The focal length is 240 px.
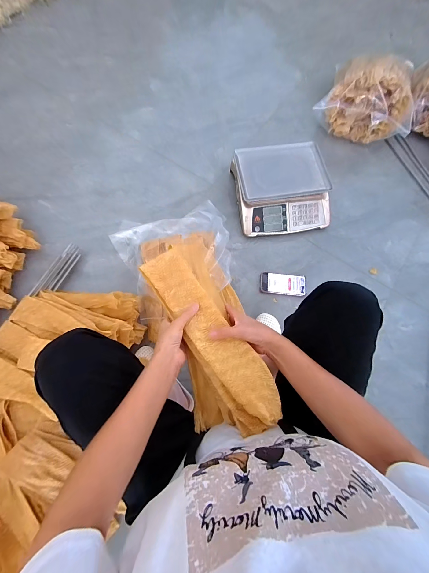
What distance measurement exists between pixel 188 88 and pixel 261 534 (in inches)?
60.11

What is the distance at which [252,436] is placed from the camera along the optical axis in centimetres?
39.0

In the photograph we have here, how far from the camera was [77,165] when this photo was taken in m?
1.000

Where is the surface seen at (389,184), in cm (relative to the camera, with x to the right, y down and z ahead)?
(73.8, -42.9, 103.4)

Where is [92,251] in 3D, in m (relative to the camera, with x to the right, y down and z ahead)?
(-0.446, -0.129, 0.897)

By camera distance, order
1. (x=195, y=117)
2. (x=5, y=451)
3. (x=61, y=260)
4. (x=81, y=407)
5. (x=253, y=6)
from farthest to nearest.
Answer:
(x=253, y=6) → (x=195, y=117) → (x=61, y=260) → (x=5, y=451) → (x=81, y=407)

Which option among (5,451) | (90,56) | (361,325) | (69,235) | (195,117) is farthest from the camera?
(90,56)

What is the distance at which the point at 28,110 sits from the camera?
43.14 inches

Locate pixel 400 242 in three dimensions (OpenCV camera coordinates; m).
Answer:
(0.723, -0.169, 0.953)

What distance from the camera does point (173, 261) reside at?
495 mm

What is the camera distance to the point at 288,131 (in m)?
1.111

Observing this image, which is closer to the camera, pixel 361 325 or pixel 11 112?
pixel 361 325

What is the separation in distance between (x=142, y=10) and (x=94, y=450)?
7.408 feet

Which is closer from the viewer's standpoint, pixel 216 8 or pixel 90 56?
pixel 90 56

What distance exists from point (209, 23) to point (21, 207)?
1654mm

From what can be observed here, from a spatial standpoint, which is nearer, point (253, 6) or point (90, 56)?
point (90, 56)

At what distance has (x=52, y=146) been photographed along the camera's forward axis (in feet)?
3.379

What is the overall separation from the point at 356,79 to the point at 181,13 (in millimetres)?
1360

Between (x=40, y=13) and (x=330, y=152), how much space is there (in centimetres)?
167.6

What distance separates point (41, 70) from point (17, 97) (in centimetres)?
21.1

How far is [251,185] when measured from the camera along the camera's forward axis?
2.891ft

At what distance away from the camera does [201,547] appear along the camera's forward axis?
0.197 m

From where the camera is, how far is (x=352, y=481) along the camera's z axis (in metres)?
0.235
